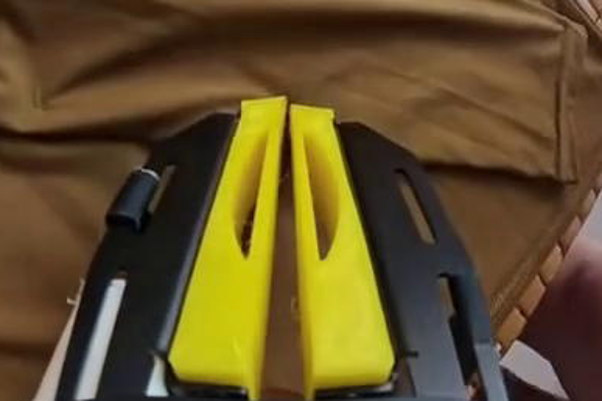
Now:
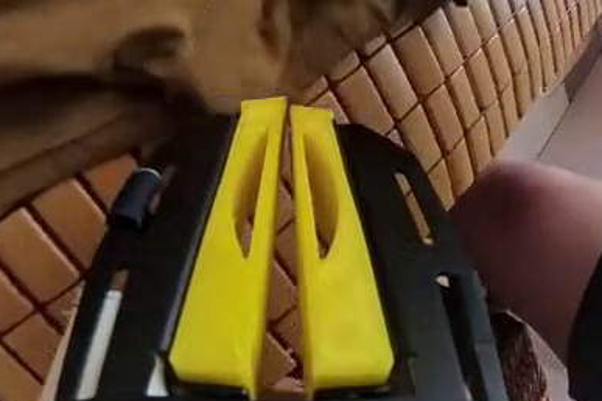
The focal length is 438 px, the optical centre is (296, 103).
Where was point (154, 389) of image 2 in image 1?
on the gripper
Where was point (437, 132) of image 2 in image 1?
hidden
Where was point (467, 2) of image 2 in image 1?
hidden
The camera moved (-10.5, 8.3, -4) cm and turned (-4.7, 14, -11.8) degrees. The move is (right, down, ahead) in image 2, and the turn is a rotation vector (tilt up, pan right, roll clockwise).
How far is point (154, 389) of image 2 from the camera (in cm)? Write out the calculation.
In image 1: it moves with the camera, so can't triangulate
Estimated depth: about 5.6 cm
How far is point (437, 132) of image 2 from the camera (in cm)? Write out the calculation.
In image 1: hidden, so can't triangulate
Estimated depth: about 22.9 cm
